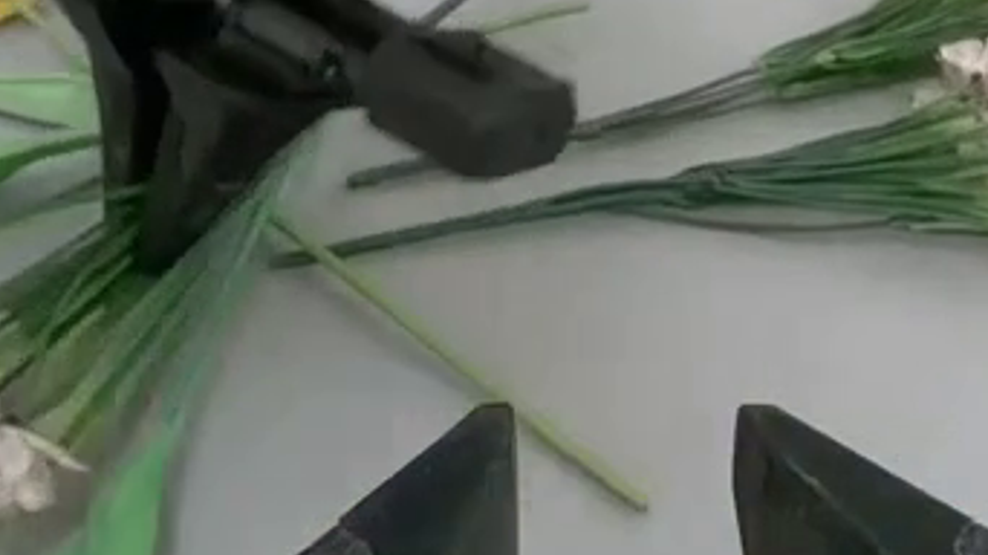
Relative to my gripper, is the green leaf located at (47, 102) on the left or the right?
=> left
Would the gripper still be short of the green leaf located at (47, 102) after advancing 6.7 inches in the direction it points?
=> Yes
